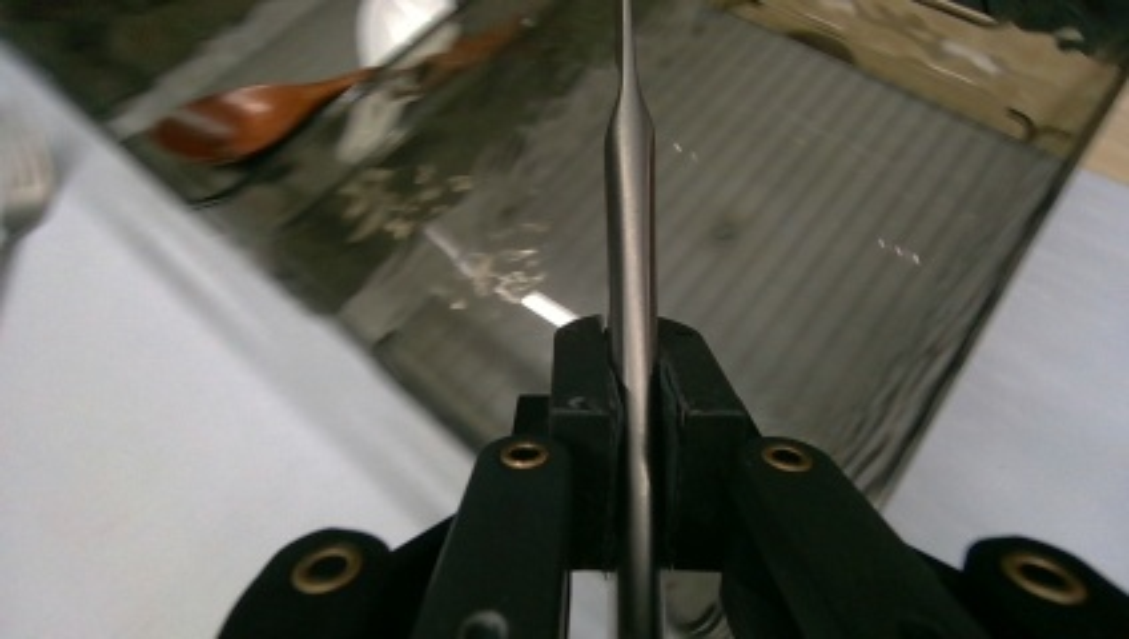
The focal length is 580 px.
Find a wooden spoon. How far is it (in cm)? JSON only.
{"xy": [225, 126], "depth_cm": 24.7}
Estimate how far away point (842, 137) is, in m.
0.248
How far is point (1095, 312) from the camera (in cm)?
20.5
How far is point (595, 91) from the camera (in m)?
0.263
